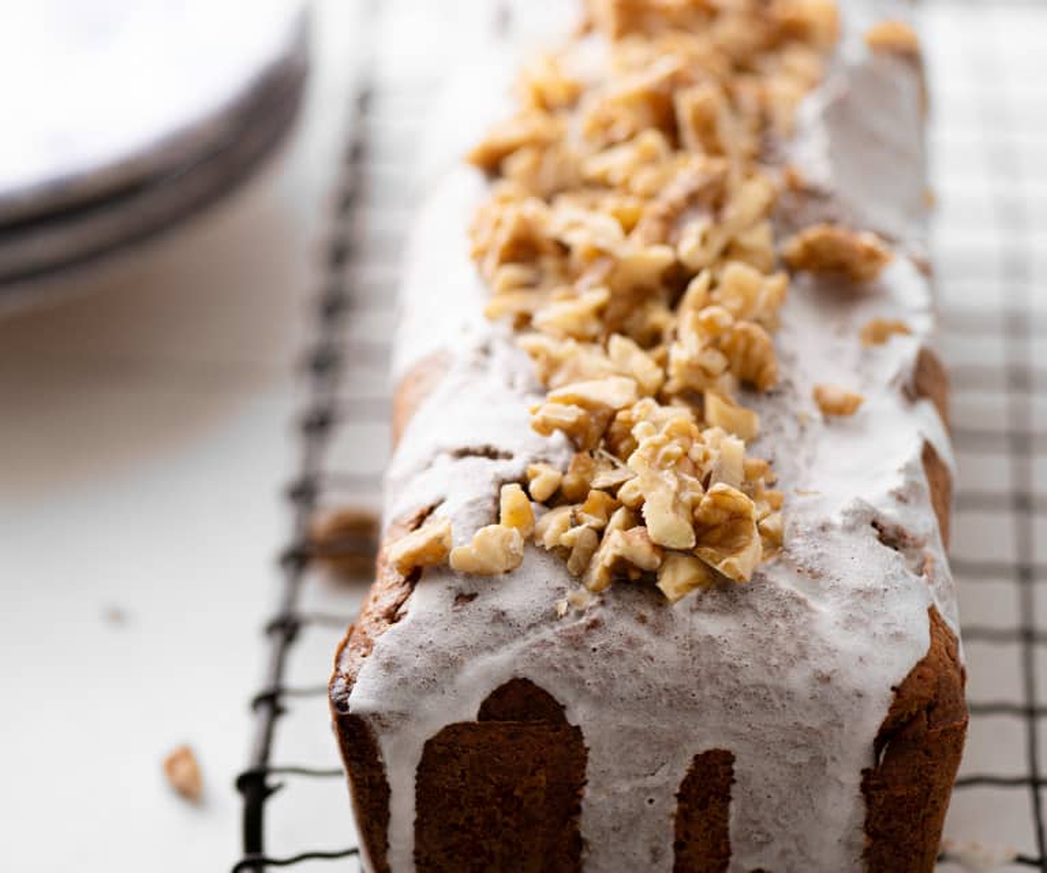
Prompt: Is the breadth of the chopped walnut located at [665, 489] smaller than 30 millimetres?
Response: yes

Prompt: From the image, estimate how long the walnut piece located at [837, 252] really is. I need it in millimeters. Roughly is fine.
Response: 23 millimetres

Prompt: The chopped walnut located at [665, 489] and the walnut piece located at [837, 252]: which of them is farther from the lens?
Response: the walnut piece

Prompt: What is the length of the chopped walnut located at [665, 489] at its widest or tallest, whichever is longer, in millimeters? Roughly is fine.
Response: 20 millimetres

